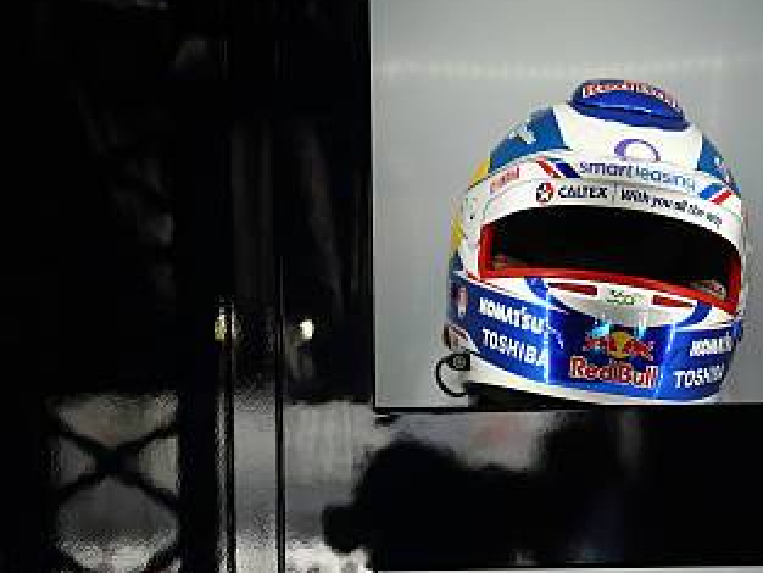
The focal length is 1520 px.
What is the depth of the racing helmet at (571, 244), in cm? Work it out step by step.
Opposite edges: (595, 79), (593, 404)
True size ≈ 30.2 cm
Size in pixels = √((595 - 593)² + (404 - 79)²) = 325 px
Distance = focal length × true size / size in pixels = 1520 × 30.2 / 325 = 141.2 cm
